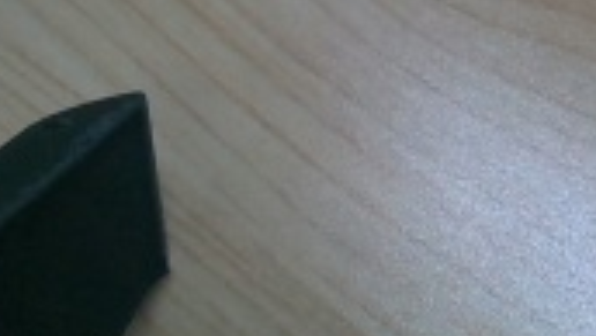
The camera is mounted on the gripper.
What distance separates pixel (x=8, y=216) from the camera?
6.9 cm
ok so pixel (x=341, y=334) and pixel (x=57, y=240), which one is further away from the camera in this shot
pixel (x=341, y=334)
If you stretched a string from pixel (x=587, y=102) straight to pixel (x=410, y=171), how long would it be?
2.8 cm
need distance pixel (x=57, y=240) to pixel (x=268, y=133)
4.2 cm
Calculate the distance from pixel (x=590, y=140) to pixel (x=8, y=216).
7.3 cm
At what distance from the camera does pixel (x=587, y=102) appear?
10.4 cm
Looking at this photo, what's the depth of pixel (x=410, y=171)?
10.6 cm
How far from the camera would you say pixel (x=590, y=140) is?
10.2 cm
